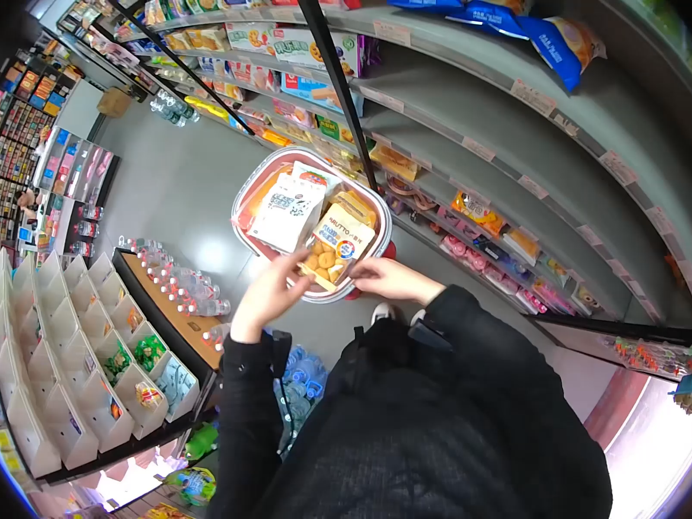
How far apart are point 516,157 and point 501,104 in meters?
0.09

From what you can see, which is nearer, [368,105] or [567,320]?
[368,105]

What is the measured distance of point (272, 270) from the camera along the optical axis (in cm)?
34.6

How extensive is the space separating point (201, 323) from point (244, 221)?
3.247ft

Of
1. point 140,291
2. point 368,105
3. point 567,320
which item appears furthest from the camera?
point 140,291

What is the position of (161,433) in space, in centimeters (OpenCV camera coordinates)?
(-87.4, 82.9, 82.3)

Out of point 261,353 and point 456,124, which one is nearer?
point 261,353

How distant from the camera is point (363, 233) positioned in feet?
2.02

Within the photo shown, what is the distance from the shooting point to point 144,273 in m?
1.32

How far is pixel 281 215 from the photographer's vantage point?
0.57m

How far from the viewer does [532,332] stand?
3.907 feet

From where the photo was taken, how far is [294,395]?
1071mm

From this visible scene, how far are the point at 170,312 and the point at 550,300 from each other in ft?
5.78

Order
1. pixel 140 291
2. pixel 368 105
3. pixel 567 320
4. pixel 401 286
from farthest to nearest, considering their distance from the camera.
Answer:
pixel 140 291, pixel 567 320, pixel 368 105, pixel 401 286

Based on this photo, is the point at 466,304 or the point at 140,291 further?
the point at 140,291

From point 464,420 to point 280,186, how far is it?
0.59 m

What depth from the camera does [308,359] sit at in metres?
1.30

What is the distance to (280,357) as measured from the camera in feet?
1.19

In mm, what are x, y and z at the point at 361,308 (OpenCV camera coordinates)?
(80, 257, 1394)

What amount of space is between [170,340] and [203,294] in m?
0.43

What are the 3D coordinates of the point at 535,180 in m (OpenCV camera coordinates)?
(0.317, -0.131, 0.347)

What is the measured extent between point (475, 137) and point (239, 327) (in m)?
0.47

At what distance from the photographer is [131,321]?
1.15 metres
